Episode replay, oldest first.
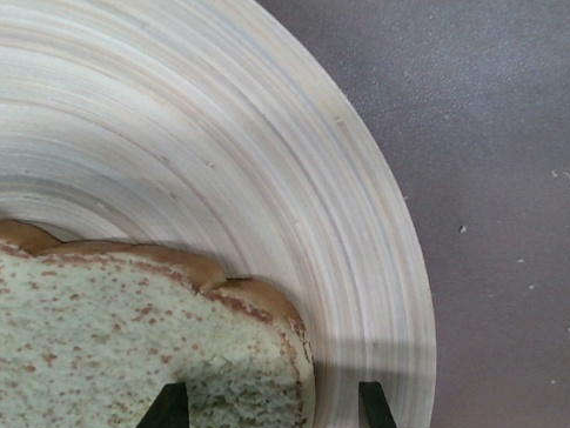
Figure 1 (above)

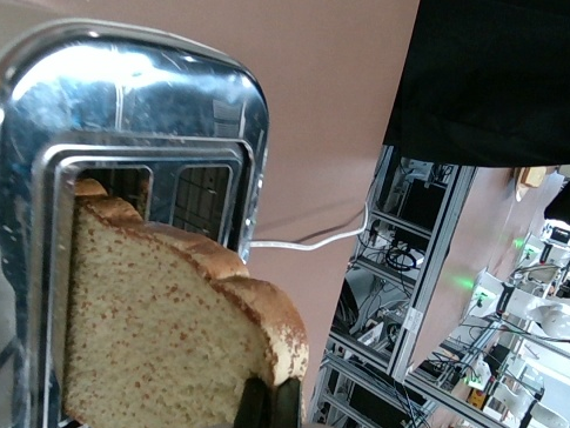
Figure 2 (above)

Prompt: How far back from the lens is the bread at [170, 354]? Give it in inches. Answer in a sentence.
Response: Relative to the camera, the bread at [170, 354] sits at a depth of 6.7 inches.

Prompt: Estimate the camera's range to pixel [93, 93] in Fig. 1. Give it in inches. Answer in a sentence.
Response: The z-distance from the camera to pixel [93, 93] in Fig. 1 is 5.8 inches.

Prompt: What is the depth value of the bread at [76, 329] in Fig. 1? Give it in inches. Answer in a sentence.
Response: The bread at [76, 329] in Fig. 1 has a depth from the camera of 6.0 inches.

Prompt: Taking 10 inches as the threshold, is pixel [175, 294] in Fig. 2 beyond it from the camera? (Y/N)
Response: N.

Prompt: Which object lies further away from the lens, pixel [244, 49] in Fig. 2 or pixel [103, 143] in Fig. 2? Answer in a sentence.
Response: Out of pixel [244, 49] in Fig. 2 and pixel [103, 143] in Fig. 2, the one further from the camera is pixel [244, 49] in Fig. 2.

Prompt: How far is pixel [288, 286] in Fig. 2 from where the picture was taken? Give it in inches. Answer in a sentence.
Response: The estimated depth of pixel [288, 286] in Fig. 2 from the camera is 27.2 inches.

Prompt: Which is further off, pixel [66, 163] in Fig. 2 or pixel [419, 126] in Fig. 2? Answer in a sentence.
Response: Of pixel [66, 163] in Fig. 2 and pixel [419, 126] in Fig. 2, the one farther from the camera is pixel [419, 126] in Fig. 2.

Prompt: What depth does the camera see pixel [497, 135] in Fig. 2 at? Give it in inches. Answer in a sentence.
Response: The camera is separated from pixel [497, 135] in Fig. 2 by 36.6 inches.

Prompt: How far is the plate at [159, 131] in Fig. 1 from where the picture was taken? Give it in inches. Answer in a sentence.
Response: The camera is separated from the plate at [159, 131] in Fig. 1 by 5.9 inches.

